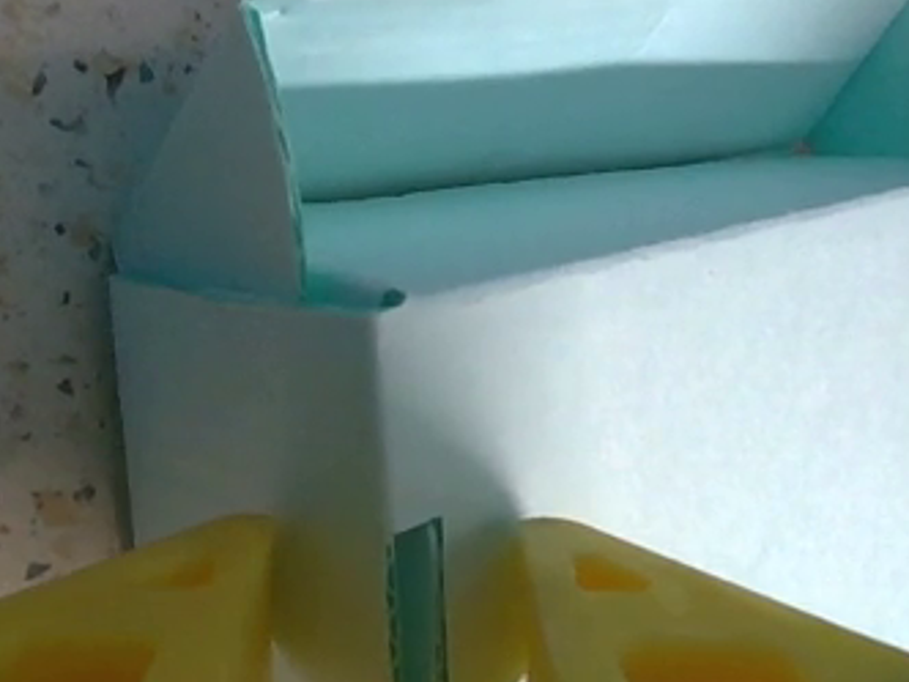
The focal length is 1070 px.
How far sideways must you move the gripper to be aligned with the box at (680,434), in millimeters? 29 millimeters right
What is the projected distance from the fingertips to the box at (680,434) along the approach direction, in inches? roughly 0.7 inches
